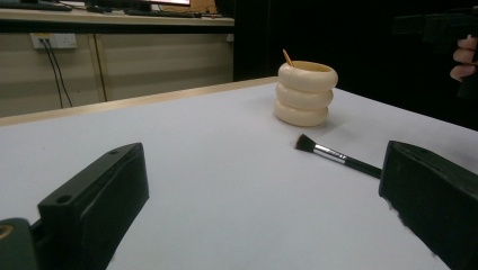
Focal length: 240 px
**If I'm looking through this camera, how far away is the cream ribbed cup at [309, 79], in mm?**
Approximately 390 millimeters

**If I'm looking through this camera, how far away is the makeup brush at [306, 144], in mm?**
Approximately 359 millimeters

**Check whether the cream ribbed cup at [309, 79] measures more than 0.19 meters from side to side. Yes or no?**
No

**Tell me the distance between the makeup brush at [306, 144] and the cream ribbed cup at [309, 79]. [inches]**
Approximately 4.3 inches

